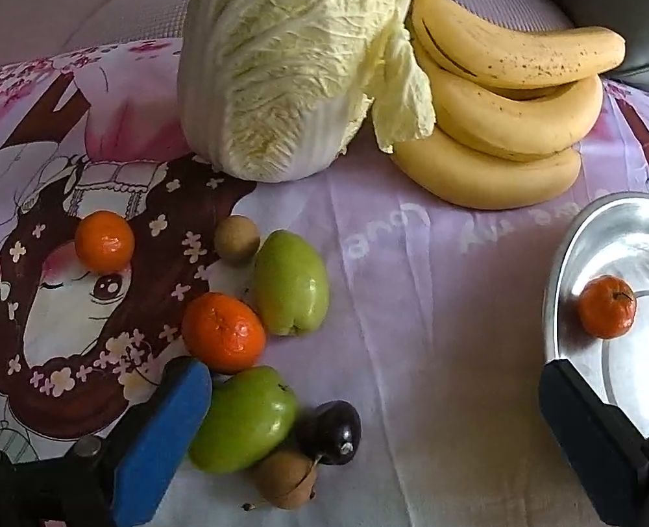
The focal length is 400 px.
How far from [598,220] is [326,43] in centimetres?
19.0

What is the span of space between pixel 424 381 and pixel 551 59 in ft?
0.662

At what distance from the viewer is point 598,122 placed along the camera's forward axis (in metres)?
0.300

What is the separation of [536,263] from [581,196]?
0.087 meters

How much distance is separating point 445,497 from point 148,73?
39.2cm

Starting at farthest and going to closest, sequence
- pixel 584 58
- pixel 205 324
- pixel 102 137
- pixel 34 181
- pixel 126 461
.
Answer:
pixel 102 137
pixel 34 181
pixel 584 58
pixel 205 324
pixel 126 461

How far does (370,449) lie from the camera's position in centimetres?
17.1

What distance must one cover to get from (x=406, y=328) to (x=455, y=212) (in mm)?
87

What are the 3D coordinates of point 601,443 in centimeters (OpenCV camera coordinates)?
(6.1, 4.2, 6.7)

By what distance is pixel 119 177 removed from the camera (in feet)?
0.809

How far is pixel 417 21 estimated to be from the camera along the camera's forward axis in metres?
0.182

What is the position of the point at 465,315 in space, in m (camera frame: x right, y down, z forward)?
(0.075, 0.028, 0.205)

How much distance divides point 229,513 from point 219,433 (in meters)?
0.044

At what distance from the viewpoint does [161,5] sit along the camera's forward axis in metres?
0.407

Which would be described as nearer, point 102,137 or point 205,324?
point 205,324

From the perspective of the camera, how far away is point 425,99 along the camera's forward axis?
0.528 ft

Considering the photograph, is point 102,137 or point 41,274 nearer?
point 41,274

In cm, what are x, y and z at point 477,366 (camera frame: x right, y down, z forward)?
(7.8, 5.4, 19.0)

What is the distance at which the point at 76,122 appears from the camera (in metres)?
0.280

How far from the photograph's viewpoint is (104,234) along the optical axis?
0.201 m

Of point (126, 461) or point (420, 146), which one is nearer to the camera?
point (126, 461)

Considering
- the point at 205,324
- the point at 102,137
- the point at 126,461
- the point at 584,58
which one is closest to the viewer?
the point at 126,461

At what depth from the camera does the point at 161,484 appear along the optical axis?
0.258 feet
